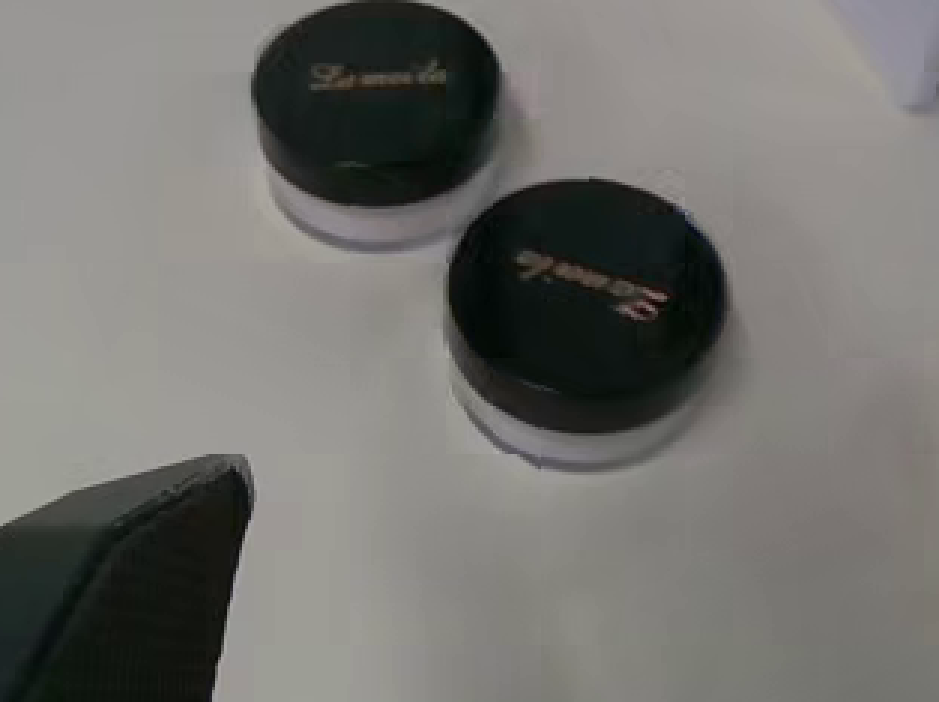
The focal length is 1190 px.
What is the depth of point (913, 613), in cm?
21.5
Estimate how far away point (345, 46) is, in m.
0.25
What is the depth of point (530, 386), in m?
0.21
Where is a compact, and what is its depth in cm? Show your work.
Position in the image: (584, 285)
Edge pixels: (586, 180), (586, 467)
Span in the image = 467 - 180 = 287 px
Real span ≈ 5.7 cm
Distance from the camera = focal length · real span / span in the image = 1190 · 5.7 / 287 = 23.6 cm
